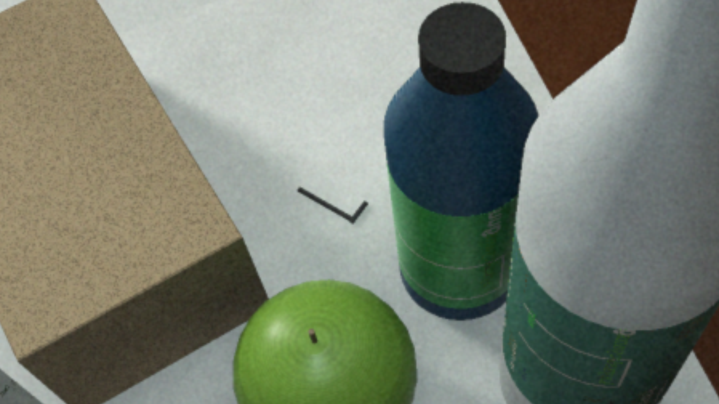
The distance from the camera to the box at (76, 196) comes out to 441 millimetres.
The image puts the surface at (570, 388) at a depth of 373 millimetres.
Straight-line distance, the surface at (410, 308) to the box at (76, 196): 165 millimetres.
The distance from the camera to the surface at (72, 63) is 478 millimetres.
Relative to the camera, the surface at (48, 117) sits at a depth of 463 millimetres.
